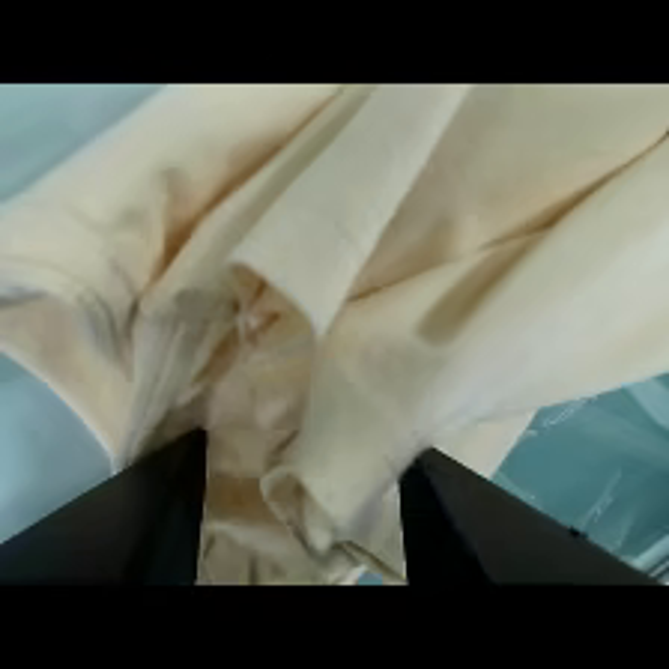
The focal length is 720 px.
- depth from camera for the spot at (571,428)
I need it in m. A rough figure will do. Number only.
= 0.33
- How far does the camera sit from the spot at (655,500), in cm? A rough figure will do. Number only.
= 47
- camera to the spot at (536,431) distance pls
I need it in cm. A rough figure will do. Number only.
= 31
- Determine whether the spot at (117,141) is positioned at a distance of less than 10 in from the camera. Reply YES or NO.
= YES
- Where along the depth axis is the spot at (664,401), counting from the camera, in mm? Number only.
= 372
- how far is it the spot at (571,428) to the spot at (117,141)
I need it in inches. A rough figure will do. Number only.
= 10
